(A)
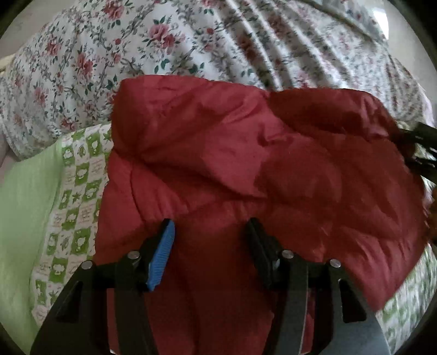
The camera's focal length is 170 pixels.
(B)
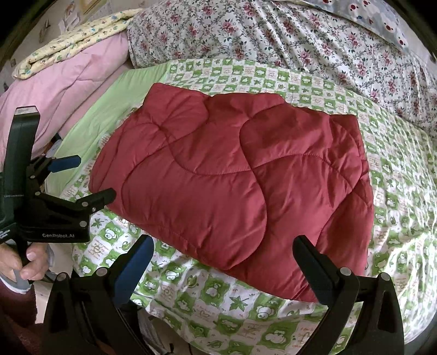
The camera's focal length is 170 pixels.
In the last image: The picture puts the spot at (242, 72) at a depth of 48 cm.
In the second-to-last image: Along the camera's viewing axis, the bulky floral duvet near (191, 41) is 19 cm out.
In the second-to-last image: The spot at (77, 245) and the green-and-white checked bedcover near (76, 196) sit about 10 cm from each other.
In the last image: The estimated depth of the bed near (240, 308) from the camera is 18 cm.
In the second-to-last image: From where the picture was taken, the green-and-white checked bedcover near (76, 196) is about 24 cm away.
